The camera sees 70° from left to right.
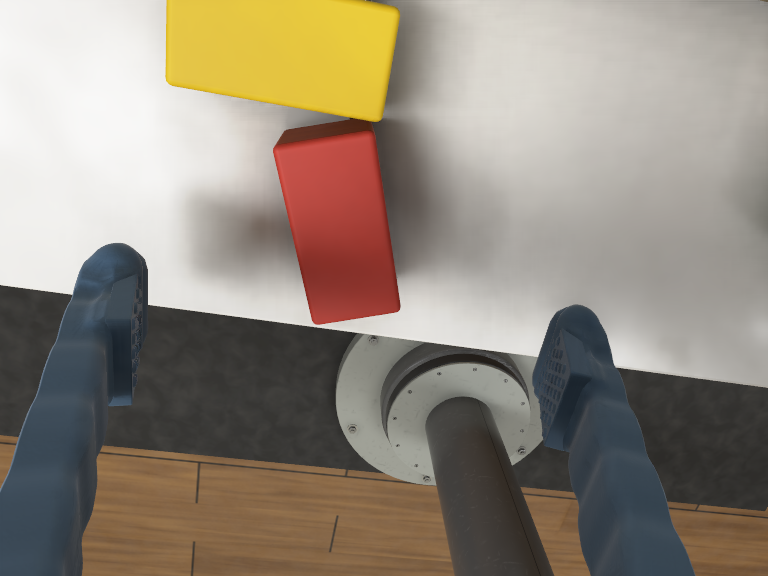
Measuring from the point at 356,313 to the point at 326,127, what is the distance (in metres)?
0.060

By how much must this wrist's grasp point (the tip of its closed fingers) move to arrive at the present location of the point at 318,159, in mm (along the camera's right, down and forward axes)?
(-9, -47, -18)

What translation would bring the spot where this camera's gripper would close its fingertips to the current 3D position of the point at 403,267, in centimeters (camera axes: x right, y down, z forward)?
(1.7, -1.8, 3.1)

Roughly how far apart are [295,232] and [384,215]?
2.8cm

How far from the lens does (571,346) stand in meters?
0.157

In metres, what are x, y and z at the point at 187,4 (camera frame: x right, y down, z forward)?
(-0.050, -0.072, 0.140)

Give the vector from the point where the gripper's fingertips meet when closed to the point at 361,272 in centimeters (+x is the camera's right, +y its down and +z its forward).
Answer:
(0.3, -1.5, -0.2)

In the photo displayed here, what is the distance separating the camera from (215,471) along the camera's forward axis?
4.529 ft

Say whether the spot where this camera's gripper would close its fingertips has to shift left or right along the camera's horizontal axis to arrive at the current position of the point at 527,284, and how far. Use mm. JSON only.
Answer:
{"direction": "right", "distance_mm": 66}

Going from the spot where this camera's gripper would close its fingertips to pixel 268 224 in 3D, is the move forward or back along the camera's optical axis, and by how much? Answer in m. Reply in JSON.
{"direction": "forward", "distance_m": 0.020}

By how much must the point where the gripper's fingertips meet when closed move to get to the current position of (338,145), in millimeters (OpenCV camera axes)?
(-3, -51, -19)

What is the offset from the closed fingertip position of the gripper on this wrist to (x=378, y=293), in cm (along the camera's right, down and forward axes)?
(0.8, -0.8, 0.1)

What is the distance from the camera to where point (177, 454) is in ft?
4.430

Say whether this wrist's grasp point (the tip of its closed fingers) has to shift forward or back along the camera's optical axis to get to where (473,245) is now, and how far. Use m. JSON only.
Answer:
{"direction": "forward", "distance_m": 0.029}

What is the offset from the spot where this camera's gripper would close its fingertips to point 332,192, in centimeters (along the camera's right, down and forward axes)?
(-0.5, -3.8, -1.4)

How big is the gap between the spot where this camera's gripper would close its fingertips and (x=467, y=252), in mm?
56

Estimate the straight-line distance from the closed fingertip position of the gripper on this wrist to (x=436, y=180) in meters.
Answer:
0.058

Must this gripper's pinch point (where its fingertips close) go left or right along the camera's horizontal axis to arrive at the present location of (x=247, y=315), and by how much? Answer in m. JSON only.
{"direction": "left", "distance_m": 0.043}

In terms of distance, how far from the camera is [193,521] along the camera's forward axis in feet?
4.748

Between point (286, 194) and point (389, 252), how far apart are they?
3.6 centimetres
